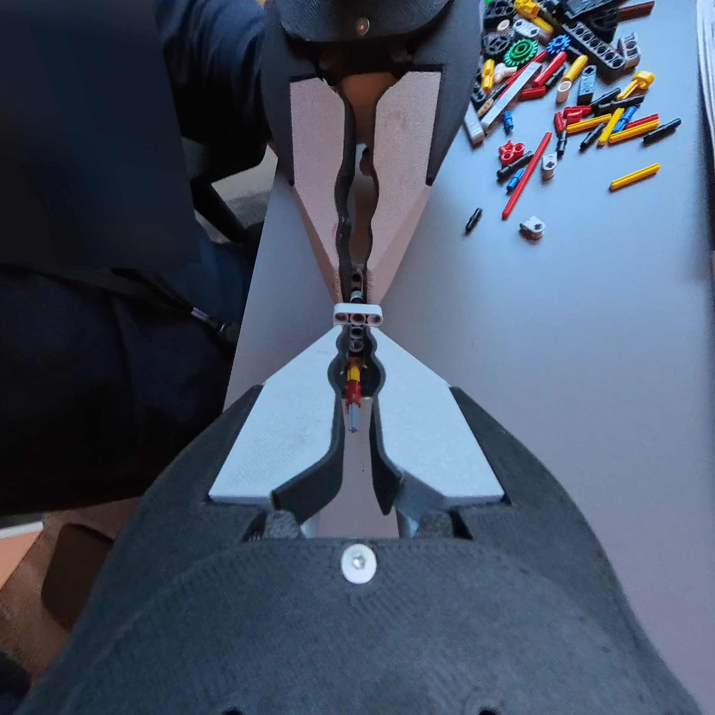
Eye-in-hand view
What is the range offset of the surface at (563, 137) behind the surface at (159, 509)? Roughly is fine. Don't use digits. fourteen centimetres
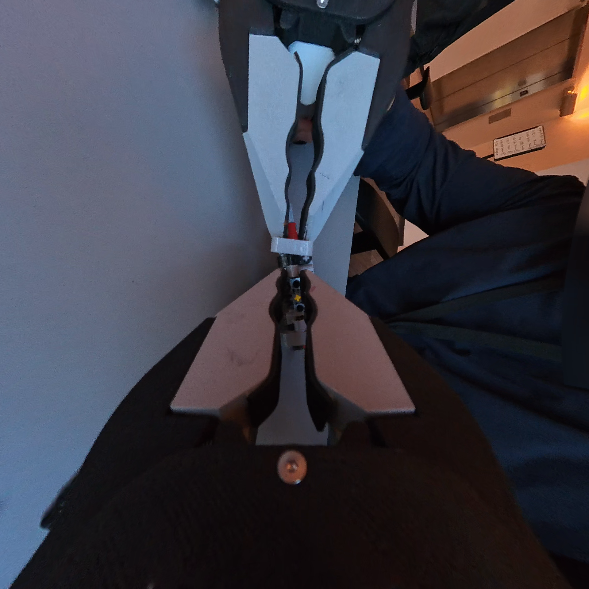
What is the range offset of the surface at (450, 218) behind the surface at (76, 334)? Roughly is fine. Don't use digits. twenty-seven centimetres
